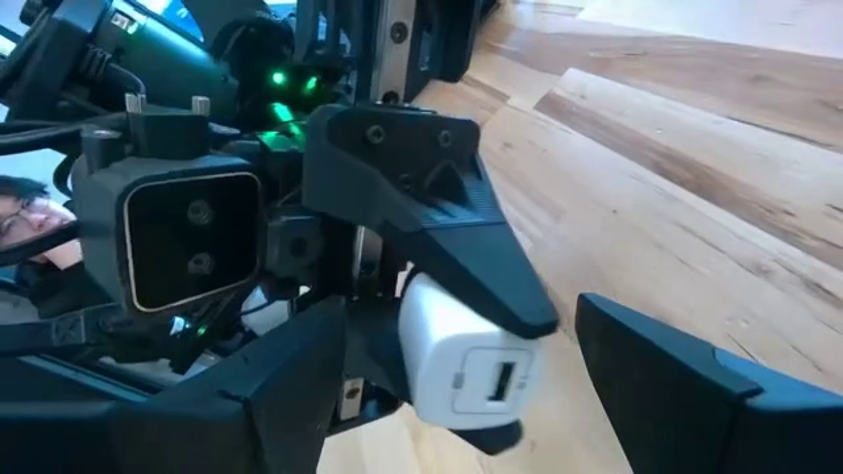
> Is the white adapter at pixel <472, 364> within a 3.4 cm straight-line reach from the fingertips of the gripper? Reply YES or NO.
YES.
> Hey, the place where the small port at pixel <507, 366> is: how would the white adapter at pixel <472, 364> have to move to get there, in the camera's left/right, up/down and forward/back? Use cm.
0.8 cm to the right / 0.1 cm down / 0.1 cm forward.
